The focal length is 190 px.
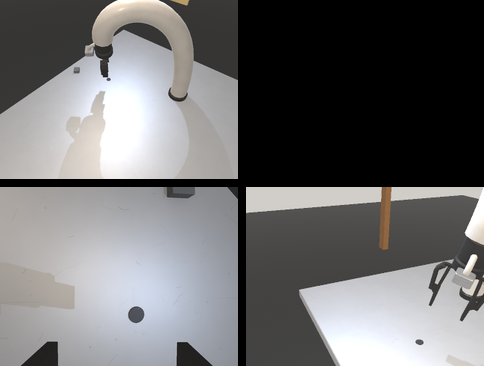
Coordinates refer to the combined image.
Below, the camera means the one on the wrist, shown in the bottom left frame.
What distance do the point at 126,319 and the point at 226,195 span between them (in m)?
0.236

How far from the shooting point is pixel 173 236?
0.262m

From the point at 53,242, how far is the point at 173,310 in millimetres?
186

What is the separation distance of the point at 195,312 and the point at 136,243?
5.37 inches

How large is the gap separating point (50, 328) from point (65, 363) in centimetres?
5.0

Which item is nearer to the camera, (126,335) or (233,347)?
(126,335)

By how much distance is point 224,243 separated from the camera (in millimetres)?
283

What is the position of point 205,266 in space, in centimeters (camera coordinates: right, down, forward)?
(12.9, -1.5, 27.7)

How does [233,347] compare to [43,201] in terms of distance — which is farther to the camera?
[233,347]

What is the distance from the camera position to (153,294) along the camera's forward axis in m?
0.259

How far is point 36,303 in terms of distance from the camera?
0.222 m

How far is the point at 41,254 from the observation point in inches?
8.69

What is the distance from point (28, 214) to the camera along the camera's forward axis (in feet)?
0.705

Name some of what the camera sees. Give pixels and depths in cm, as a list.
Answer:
- coin [136,314]: 25.2 cm

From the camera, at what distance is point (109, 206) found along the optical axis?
0.237 metres

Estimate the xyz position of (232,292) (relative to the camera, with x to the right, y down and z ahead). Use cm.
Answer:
(17.7, 2.4, 29.2)

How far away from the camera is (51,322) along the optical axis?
0.228 m

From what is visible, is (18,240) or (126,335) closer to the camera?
(18,240)
